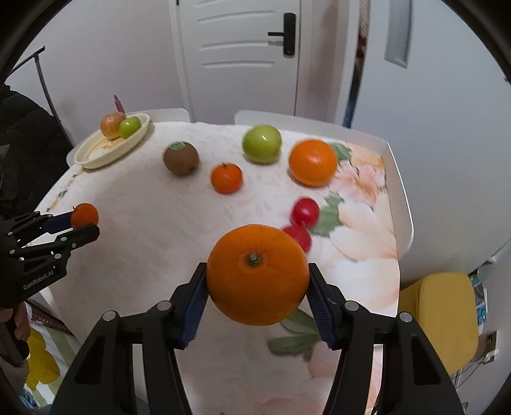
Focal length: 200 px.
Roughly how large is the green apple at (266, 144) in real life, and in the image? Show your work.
Real size ≈ 5.1 cm
Edges: (242, 141), (281, 146)
Apparent size = √((281 − 242)² + (146 − 141)²) = 39 px
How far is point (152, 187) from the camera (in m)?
0.242
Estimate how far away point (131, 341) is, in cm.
5.8
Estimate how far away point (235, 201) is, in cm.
22.3
